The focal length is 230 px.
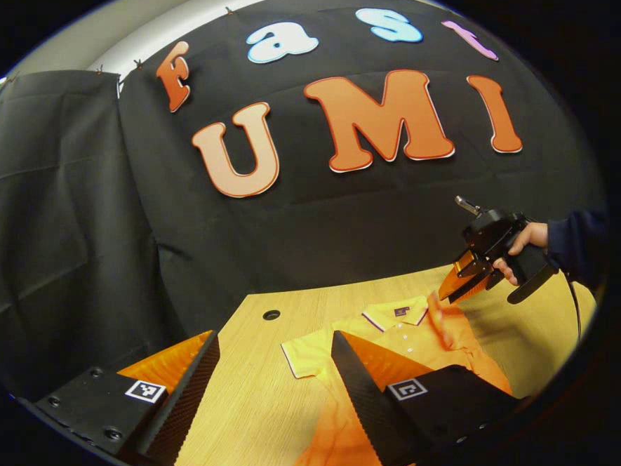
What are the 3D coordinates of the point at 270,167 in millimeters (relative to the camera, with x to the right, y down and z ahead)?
(-117, -229, 652)

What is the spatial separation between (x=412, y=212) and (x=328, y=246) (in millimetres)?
304

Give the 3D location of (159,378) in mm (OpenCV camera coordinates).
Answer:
(-68, 80, 67)

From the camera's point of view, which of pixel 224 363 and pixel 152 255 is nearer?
pixel 224 363

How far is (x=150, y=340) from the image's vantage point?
608 mm

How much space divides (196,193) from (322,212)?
1.472ft

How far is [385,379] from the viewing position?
0.084 metres

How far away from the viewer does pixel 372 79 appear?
1.639 feet

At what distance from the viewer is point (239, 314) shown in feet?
2.312

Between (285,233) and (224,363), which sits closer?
(224,363)

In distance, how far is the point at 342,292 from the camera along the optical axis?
72.5cm

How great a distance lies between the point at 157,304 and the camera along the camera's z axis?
2.270ft

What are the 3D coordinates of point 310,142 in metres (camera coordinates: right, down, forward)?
(0.009, -0.300, 0.609)

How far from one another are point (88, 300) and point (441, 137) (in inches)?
50.41

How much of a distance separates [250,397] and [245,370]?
0.095 metres

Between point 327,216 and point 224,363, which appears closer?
point 224,363

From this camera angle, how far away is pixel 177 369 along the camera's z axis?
80 millimetres

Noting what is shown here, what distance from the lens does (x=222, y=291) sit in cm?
84.8

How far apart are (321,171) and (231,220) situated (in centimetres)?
35.4

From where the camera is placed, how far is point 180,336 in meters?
0.742

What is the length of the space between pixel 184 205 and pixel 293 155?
45.1 centimetres
